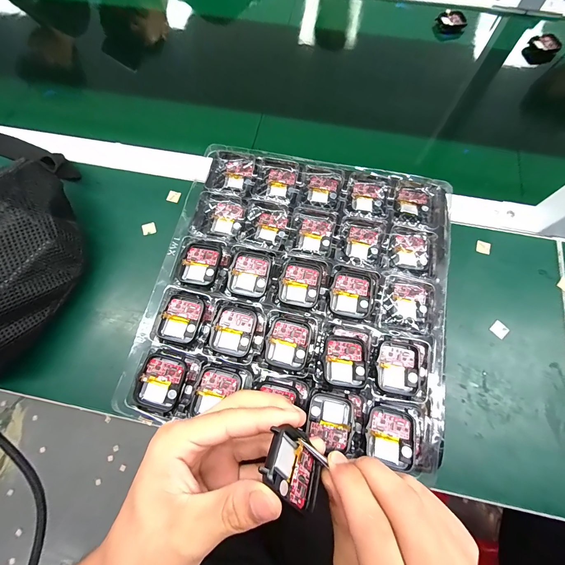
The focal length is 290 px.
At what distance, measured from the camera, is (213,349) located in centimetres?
26.1

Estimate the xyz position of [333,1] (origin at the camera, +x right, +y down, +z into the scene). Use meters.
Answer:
(0.095, -0.522, 0.542)

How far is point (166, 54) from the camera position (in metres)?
0.955

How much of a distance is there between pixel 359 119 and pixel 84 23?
1.399 m

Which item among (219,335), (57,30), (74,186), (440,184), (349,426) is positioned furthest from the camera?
(57,30)

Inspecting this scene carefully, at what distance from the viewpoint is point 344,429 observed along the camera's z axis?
0.235 meters

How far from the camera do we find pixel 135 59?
0.922 meters

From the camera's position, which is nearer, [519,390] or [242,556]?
[519,390]

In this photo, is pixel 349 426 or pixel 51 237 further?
pixel 51 237

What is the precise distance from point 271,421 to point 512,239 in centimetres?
36.9

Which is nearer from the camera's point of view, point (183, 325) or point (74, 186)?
point (183, 325)

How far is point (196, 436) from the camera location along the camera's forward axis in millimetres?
179

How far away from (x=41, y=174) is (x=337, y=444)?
1.383 ft

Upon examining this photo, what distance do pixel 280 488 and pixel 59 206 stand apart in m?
0.372

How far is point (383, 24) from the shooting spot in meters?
0.544

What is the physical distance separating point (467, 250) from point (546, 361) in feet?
0.472

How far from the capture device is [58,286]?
0.318 metres

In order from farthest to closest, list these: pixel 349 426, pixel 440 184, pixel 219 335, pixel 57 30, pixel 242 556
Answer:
pixel 57 30 → pixel 242 556 → pixel 440 184 → pixel 219 335 → pixel 349 426

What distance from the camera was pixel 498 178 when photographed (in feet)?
1.359

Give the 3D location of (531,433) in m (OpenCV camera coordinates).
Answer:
(0.251, 0.153, 0.295)

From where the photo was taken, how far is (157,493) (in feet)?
0.551

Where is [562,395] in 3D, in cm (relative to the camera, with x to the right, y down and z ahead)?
(29.2, 11.8, 30.4)

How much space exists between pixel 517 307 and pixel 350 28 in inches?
23.07
